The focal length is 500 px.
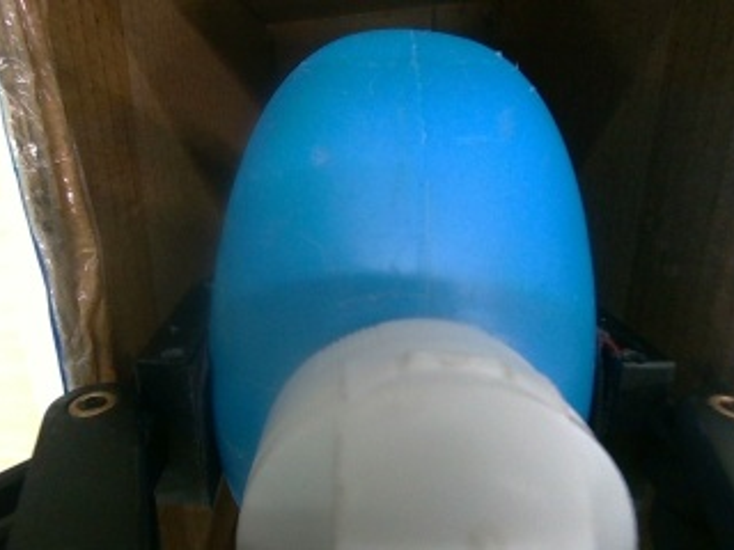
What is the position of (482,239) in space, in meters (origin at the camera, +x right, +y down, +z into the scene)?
(0.015, -0.005, 0.068)

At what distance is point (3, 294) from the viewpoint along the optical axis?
0.259 m

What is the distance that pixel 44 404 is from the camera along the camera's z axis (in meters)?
0.278

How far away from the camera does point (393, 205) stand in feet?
0.216

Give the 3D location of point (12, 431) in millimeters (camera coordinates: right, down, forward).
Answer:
(-217, 96, 287)

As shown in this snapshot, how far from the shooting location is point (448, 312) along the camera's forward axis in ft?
0.219

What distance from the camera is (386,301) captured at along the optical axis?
6.6 cm

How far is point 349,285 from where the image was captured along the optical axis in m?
0.067

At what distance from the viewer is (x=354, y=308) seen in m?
0.067

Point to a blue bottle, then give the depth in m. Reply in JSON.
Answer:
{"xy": [404, 216], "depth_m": 0.066}

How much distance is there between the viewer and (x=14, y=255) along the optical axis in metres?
0.251
